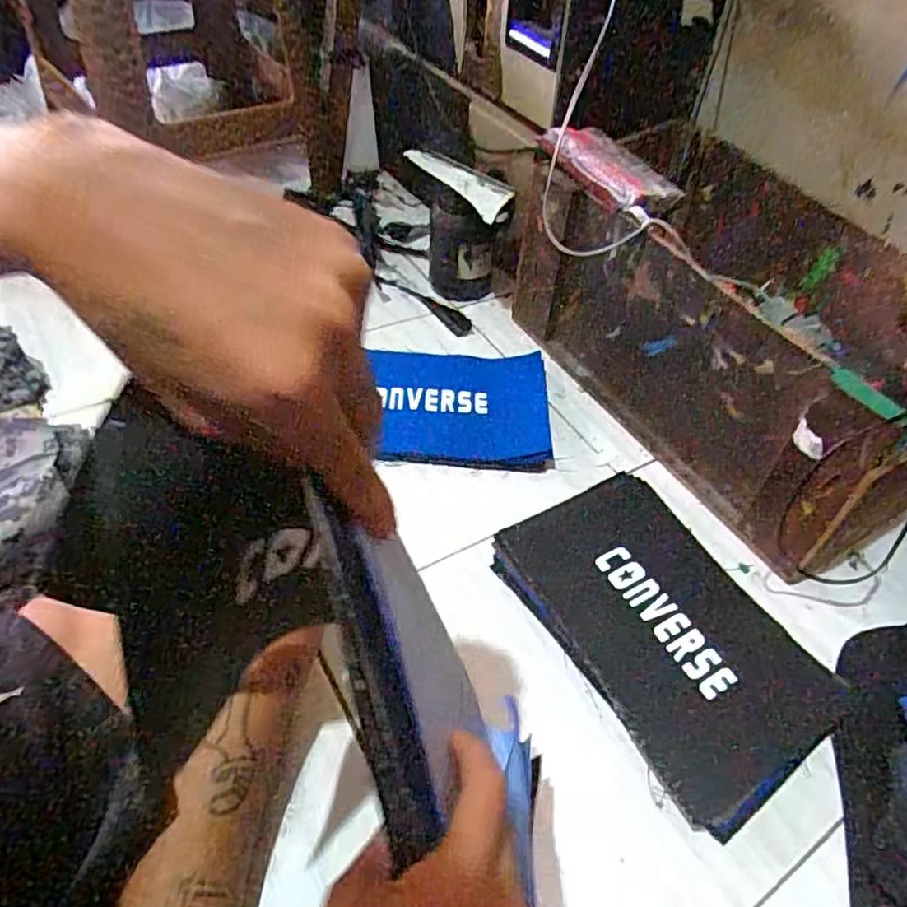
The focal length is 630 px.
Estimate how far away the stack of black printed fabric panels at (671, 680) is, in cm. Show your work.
Endpoints: (530, 516), (788, 779)
Actual span ≈ 36.4 cm
Apparent span = √((788 - 530)² + (779 - 516)²) = 368 px
Depth = focal length · actual span / apparent span = 630 · 36.4 / 368 = 62.3 cm
